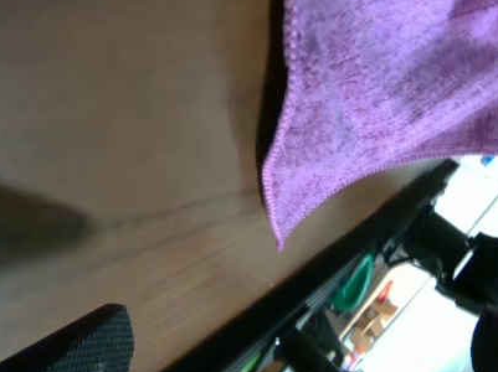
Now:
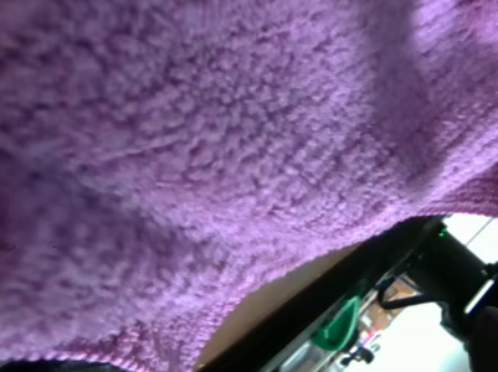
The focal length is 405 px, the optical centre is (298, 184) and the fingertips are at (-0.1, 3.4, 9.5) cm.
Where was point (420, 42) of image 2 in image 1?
[436, 33]
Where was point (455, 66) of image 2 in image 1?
[454, 49]
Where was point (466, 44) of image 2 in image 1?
[462, 37]
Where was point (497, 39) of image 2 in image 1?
[480, 35]
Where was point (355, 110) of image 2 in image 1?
[407, 64]
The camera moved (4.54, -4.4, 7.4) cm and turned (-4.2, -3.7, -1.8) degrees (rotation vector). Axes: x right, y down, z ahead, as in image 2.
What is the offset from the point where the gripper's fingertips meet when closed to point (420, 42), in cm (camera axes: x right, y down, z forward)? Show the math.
Same point in image 1: (436, 33)
Lens distortion: small
With the camera's turn undone = (436, 33) rotated by (4.2, 3.7, 1.8) degrees = (476, -1)
Disparity in x = 476 - 420 = 56 px
Pixels from centre = 476 - 298 = 178 px
Depth = (focal length × move right - pixels from centre × move ahead) / disparity = (405 × 4.54 - 178 × 7.4) / 56 = (1838.7 - 1317.2) / 56 = 521.5 / 56 = 9.3 cm
Right of the camera = (x - centre x) × depth / focal length = (420 - 298) × 9.3 / 405 = 2.8 cm
Down from the camera = (y - centre y) × depth / focal length = (42 - 184) × 9.3 / 405 = -3.3 cm
Offset = (right, down, depth) - fingertips = (2.8, -3.3, 9.3) - (-0.1, 3.4, 9.5) = (2.9, -6.7, -0.2) cm
Between the fingers? no
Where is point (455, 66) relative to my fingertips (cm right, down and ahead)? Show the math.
Same point in image 1: (454, 49)
Lens distortion: small
With the camera's turn undone = (454, 49) rotated by (4.2, 3.7, 1.8) degrees = (495, 16)
Disparity in y = 16 - 66 = -50 px
Pixels from centre = 16 - 184 = -168 px
Depth = (focal length × move down - pixels from centre × move ahead) / disparity = (405 × (-4.4) - (-168) × 7.4) / (-50) = (-1782 - (-1243.2)) / (-50) = -538.8 / (-50) = 10.8 cm
Right of the camera = (x - centre x) × depth / focal length = (455 - 298) × 10.8 / 405 = 4.2 cm
Down from the camera = (y - centre y) × depth / focal length = (66 - 184) × 10.8 / 405 = -3.1 cm
Offset = (right, down, depth) - fingertips = (4.2, -3.1, 10.8) - (-0.1, 3.4, 9.5) = (4.3, -6.5, 1.3) cm
Between the fingers? no
